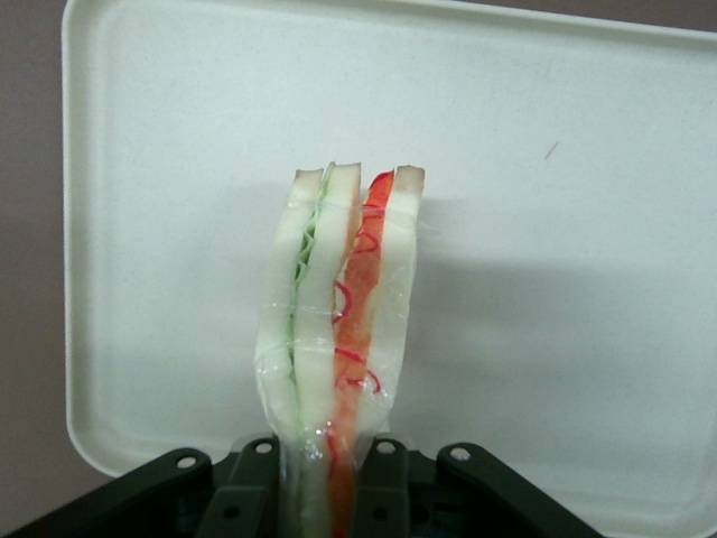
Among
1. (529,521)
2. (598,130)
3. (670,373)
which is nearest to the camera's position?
(529,521)

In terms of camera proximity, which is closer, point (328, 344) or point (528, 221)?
point (328, 344)

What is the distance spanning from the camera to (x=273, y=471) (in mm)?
114

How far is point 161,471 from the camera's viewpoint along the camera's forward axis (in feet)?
0.351

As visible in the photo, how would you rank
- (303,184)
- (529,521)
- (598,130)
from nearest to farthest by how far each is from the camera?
(529,521), (303,184), (598,130)

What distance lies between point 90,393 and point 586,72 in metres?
0.319

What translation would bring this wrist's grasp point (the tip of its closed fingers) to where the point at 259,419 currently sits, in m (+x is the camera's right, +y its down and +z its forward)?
(-0.047, 0.031, 0.087)

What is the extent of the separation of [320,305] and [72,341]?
185mm

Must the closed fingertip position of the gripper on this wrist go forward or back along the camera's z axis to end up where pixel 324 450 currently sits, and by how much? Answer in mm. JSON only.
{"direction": "back", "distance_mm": 44}

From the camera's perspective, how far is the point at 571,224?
0.227 meters

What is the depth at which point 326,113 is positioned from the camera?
0.219 meters

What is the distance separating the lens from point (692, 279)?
23.1cm

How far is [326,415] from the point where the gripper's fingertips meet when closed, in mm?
42

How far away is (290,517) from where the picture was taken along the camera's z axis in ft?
0.370

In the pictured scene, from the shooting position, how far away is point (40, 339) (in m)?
0.246

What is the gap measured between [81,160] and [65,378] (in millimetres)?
125

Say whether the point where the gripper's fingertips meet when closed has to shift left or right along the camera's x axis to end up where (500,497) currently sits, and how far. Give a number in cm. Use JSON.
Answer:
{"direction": "right", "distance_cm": 4.3}

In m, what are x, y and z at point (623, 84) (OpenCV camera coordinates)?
(0.130, -0.094, 0.214)

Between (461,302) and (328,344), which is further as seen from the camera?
(461,302)

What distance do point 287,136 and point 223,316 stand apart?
0.338 feet

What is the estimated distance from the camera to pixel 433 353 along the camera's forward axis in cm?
24.1

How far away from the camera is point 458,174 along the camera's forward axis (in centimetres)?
22.4

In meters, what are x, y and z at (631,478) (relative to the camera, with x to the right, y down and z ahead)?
(0.158, 0.119, 0.253)

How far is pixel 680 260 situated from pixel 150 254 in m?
0.284

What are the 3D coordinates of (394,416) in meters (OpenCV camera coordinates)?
(0.019, 0.081, 0.248)

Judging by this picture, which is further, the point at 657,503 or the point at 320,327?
the point at 657,503

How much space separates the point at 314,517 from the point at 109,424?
195 mm
